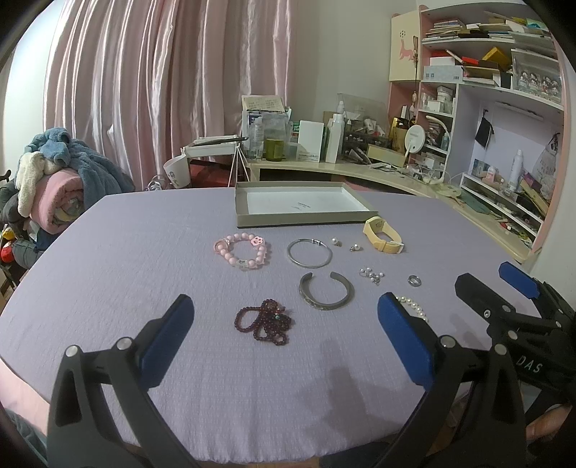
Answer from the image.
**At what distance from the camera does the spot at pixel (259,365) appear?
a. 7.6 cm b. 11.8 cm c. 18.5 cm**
c

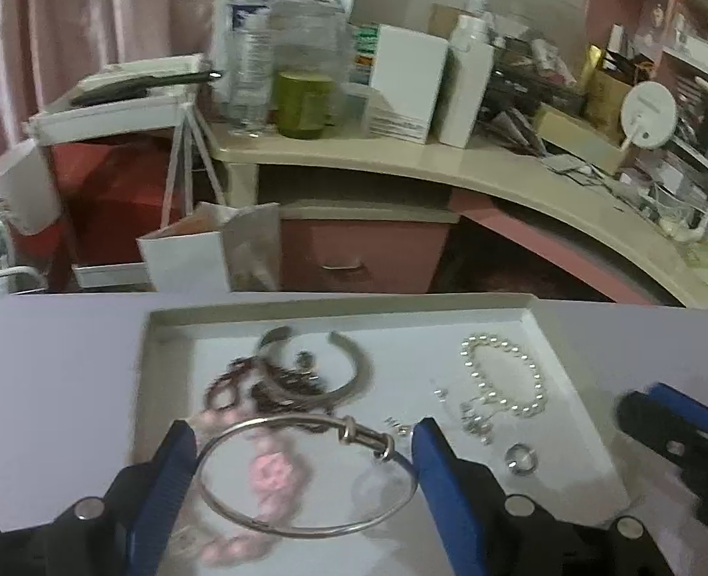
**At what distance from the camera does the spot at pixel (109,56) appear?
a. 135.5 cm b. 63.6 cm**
b

